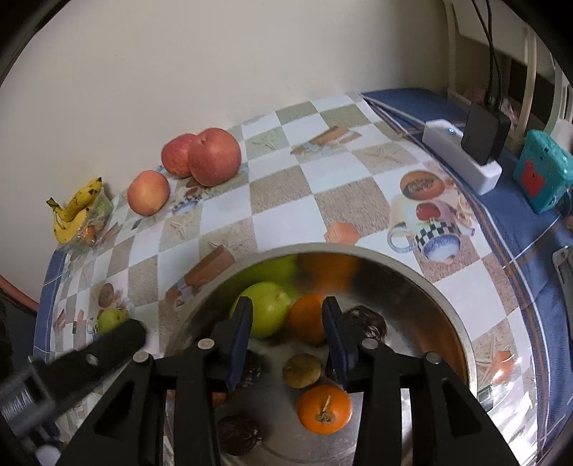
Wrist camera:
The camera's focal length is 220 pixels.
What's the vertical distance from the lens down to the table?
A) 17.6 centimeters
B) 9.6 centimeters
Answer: A
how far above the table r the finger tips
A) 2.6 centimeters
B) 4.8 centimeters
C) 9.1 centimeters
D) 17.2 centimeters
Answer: B
